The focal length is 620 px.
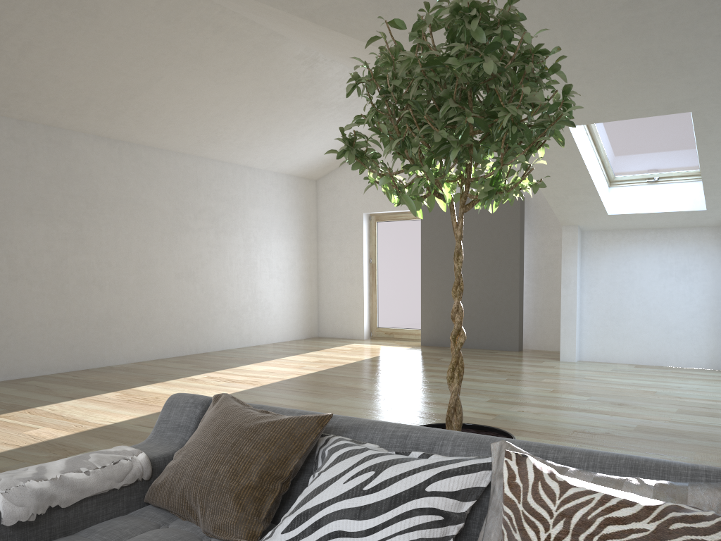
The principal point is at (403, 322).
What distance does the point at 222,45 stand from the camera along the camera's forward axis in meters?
6.57

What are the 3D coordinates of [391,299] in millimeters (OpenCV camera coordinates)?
(-203, -386, 10655)

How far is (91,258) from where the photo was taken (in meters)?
7.42

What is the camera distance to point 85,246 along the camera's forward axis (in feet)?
24.1

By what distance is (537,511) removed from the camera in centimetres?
119

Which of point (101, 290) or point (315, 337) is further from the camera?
point (315, 337)

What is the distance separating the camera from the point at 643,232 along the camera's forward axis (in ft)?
24.8

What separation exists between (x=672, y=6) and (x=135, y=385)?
5720 millimetres

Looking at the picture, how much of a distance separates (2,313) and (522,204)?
656 centimetres

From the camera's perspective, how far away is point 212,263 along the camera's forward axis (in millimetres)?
9050

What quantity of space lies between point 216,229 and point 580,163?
527 cm

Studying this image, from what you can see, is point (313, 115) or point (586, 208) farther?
point (313, 115)

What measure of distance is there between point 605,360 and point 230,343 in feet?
17.6

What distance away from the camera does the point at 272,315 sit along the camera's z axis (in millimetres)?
10177

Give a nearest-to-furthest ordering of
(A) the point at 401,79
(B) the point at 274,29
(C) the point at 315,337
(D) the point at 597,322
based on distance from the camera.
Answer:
(A) the point at 401,79 < (B) the point at 274,29 < (D) the point at 597,322 < (C) the point at 315,337

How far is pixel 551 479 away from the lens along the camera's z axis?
4.04ft

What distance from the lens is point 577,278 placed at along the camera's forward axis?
7847 millimetres

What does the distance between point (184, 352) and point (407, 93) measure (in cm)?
746

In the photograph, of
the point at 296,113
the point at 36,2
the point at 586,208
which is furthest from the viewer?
the point at 296,113

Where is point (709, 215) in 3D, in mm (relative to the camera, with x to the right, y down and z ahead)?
(3401, -1184, 6955)

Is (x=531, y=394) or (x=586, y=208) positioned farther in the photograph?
(x=586, y=208)

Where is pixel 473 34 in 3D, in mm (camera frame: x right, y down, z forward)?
(188, -776, 1688)

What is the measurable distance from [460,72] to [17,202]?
6.58 m
